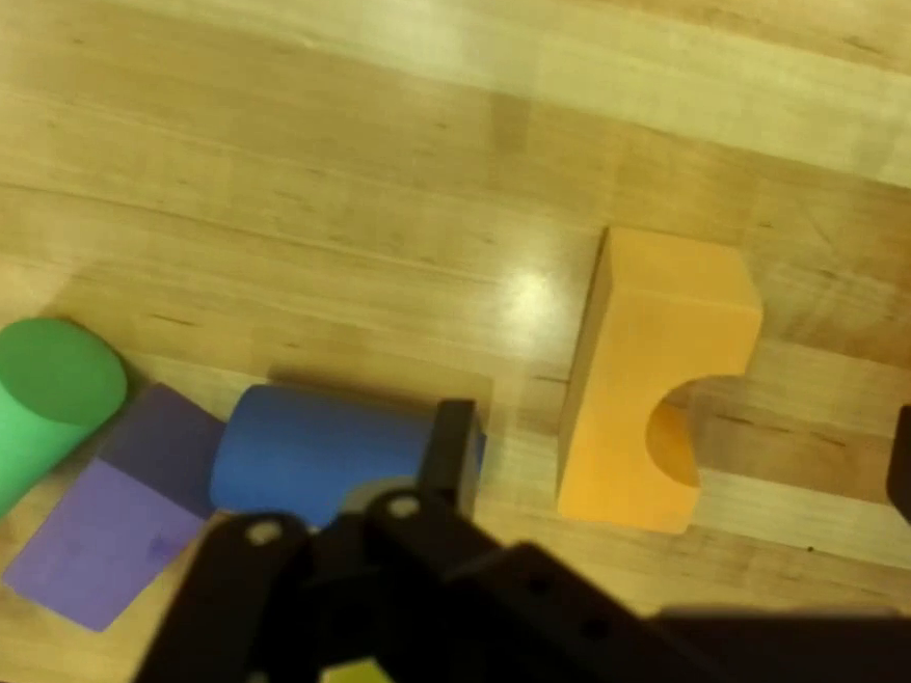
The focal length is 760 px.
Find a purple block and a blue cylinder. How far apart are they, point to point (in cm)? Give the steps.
Purple block: pixel (104, 545), depth ≈ 23.3 cm
Blue cylinder: pixel (322, 452), depth ≈ 21.6 cm
Gap across the image ≈ 7.8 cm
Depth gap = 23.3 − 21.6 = 1.7 cm
Total distance = √(gap across the image² + depth gap²) = √(7.8² + 1.7²) = 8.0 cm
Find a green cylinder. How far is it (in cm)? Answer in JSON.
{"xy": [1, 426], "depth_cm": 21.0}
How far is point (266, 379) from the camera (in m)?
0.244
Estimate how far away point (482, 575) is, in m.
0.091
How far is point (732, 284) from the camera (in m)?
0.189
